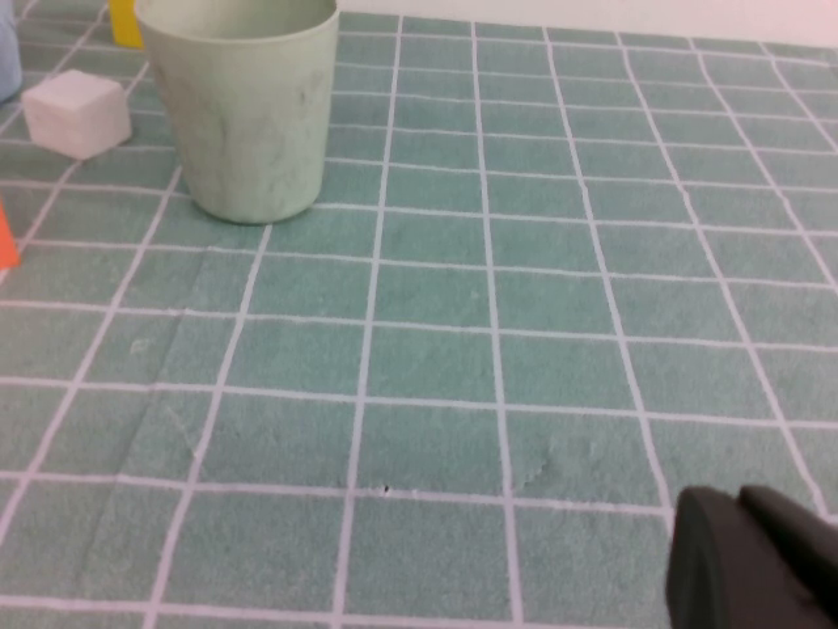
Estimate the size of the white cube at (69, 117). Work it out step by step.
Physical span ≈ 4.9 cm
Edges: (29, 131), (126, 98)
Span in pixels = √((126 - 29)² + (131 - 98)²) = 102 px
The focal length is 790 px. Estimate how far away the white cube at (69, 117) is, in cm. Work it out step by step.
Distance = focal length · physical span / span in pixels = 790 · 4.9 / 102 = 38.0 cm
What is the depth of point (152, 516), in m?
0.237
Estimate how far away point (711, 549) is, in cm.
9.3
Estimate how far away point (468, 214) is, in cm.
37.4
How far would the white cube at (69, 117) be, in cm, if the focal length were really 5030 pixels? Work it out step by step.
Distance = focal length · physical span / span in pixels = 5030 · 4.9 / 102 = 241.6 cm
